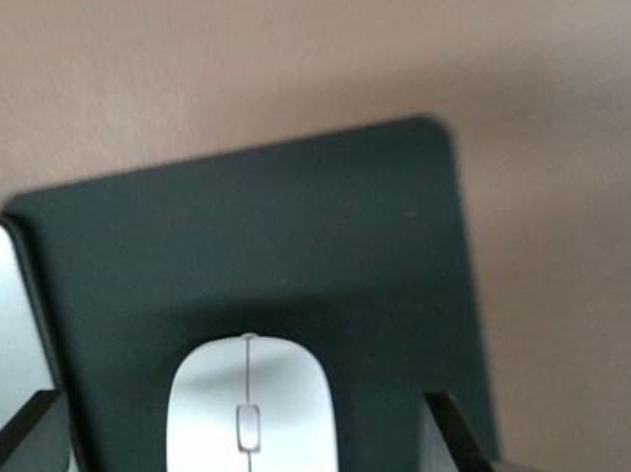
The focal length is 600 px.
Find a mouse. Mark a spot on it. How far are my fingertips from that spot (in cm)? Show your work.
Where the fingertips would meet: at (243, 425), depth ≈ 16.4 cm
Mouse: at (250, 409), depth ≈ 19.8 cm
Ahead = object depth − fingertip depth = 19.8 − 16.4 = 3.4 cm
Right of the fingertips ≈ 0.0 cm
Down from the fingertips ≈ 0.7 cm
Distance = √(ahead² + right² + down²) = √(3.4² + 0.0² + 0.7²) = 3.5 cm
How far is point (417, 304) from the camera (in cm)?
20.8
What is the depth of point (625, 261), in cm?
20.5
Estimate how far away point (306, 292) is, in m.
0.208
